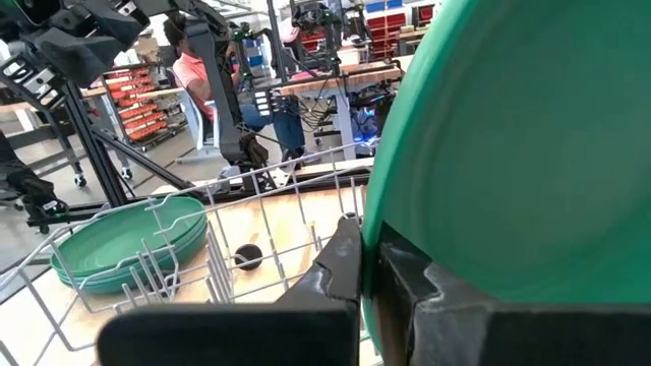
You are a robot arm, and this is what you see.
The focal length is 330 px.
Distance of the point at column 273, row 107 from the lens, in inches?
I'd estimate 92.7 in.
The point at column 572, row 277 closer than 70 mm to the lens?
No
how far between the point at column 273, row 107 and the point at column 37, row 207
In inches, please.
Just about 64.4 in.
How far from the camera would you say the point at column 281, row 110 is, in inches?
Close to 93.1 in.
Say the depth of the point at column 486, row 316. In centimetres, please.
The point at column 486, row 316 sits about 3.5 cm away.
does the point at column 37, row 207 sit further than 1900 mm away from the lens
No
